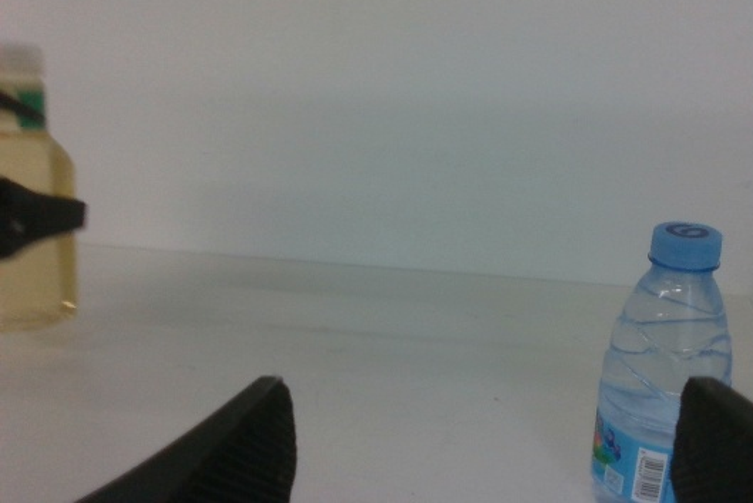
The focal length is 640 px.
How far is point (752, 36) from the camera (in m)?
0.556
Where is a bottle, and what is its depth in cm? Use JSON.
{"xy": [669, 346], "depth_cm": 31.1}
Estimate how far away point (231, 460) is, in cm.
8.8
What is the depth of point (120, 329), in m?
0.524
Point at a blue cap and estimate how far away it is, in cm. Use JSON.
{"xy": [685, 241], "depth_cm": 30.2}
